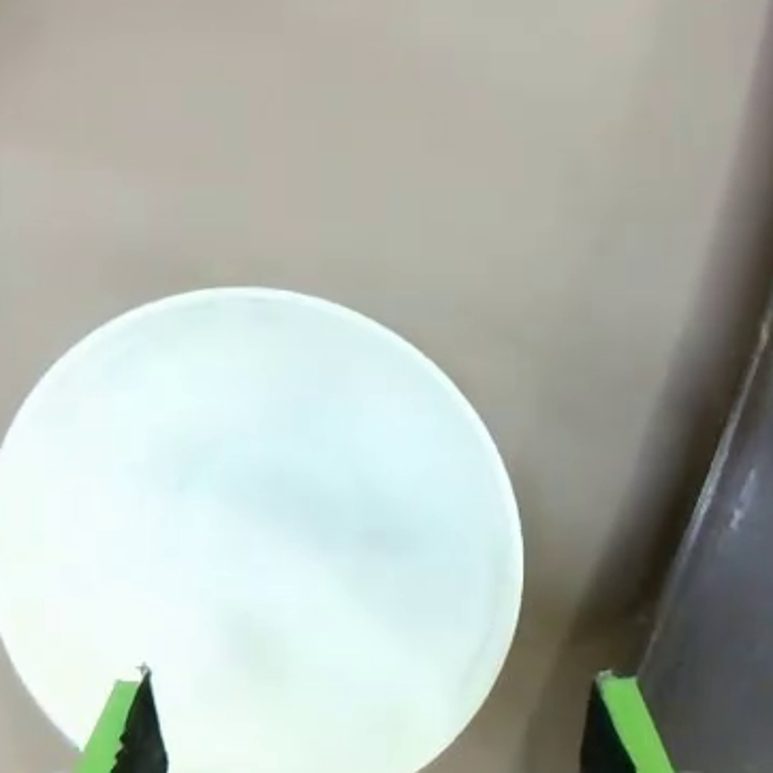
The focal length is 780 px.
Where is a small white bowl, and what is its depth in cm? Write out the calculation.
Pixel: (253, 551)
Edge pixels: (22, 408), (488, 694)
Span in the image = √((488 - 22)² + (694 - 408)²) = 547 px
Actual span ≈ 11.2 cm
Distance = focal length × actual span / span in the image = 780 × 11.2 / 547 = 16.0 cm
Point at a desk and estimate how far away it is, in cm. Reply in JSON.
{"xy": [310, 139], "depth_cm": 18.8}
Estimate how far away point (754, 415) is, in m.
0.187
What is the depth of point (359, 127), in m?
0.186
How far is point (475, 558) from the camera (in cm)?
15.0
